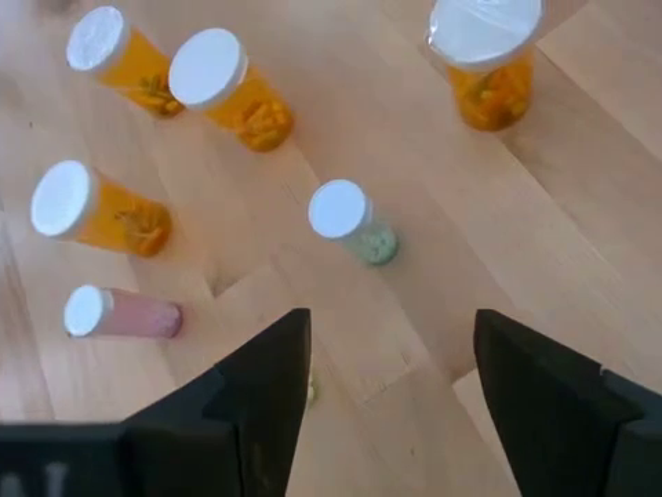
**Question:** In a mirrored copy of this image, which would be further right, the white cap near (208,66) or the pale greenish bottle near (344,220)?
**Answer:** the white cap

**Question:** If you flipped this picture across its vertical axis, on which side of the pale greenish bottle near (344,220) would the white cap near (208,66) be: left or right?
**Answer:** right

